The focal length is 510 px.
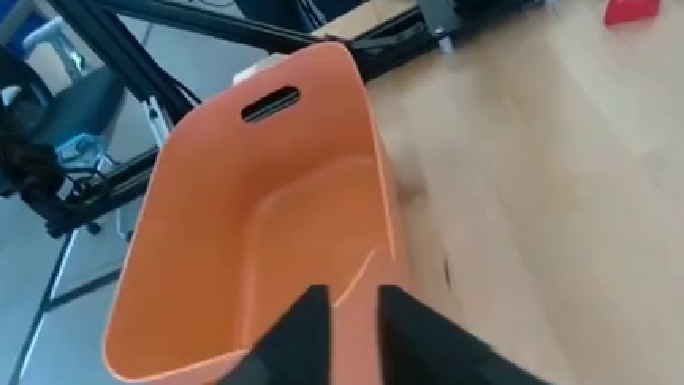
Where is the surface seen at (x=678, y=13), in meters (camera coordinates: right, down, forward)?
(0.265, -0.140, 0.423)

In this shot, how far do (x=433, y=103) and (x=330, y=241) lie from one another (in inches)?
6.69

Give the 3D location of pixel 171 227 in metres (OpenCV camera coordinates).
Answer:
(-0.135, 0.028, 0.396)

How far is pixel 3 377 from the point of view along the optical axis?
1.844 meters

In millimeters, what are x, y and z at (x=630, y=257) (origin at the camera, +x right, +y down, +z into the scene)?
(170, 39, 307)

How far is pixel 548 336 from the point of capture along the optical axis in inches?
11.66

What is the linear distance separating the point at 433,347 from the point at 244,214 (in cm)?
42.4

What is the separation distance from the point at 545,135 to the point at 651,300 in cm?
15.7

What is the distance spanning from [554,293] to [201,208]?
0.290 meters

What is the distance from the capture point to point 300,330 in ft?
0.264

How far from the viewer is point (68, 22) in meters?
0.499

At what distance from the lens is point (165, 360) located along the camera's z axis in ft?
1.056

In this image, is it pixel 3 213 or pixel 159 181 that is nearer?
pixel 159 181

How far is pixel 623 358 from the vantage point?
0.886ft

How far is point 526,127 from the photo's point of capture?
417 mm

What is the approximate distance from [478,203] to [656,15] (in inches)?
8.64

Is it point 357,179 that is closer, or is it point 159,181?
point 159,181

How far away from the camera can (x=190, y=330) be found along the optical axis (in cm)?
35.8

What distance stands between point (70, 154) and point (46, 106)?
333mm

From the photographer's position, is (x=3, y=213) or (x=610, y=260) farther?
(x=3, y=213)

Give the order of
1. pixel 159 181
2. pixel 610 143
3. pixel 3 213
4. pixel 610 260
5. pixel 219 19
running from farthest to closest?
pixel 3 213 > pixel 219 19 > pixel 159 181 > pixel 610 143 > pixel 610 260

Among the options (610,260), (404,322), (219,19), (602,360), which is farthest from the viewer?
(219,19)

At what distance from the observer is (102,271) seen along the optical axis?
203.4cm
